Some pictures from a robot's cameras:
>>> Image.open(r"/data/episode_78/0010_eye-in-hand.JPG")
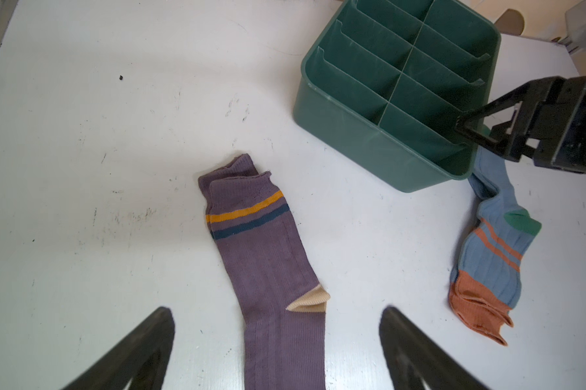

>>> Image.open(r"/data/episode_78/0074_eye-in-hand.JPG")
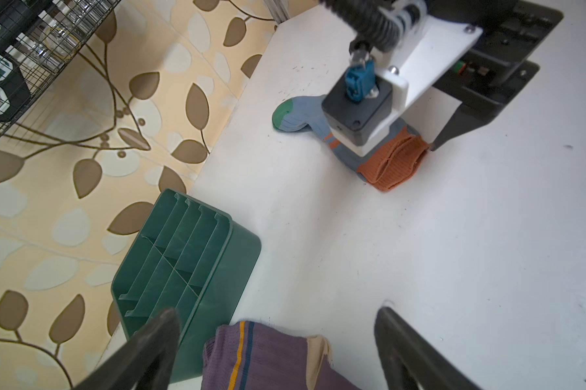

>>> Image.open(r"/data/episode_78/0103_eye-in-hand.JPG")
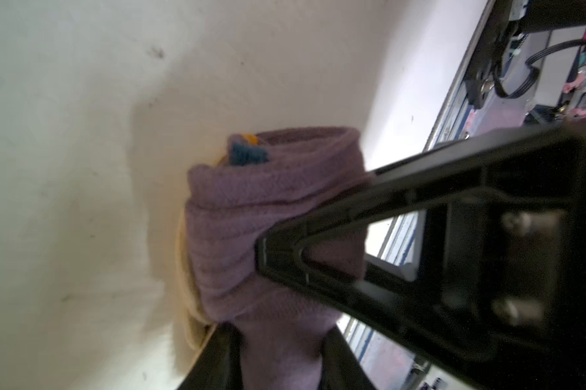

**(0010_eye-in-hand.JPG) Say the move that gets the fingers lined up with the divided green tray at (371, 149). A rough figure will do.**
right 13 centimetres and up 1 centimetre

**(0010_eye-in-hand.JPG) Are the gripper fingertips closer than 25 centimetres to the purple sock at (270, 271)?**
yes

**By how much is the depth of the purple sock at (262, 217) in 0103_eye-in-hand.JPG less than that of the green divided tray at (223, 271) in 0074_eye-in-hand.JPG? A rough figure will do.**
24 centimetres

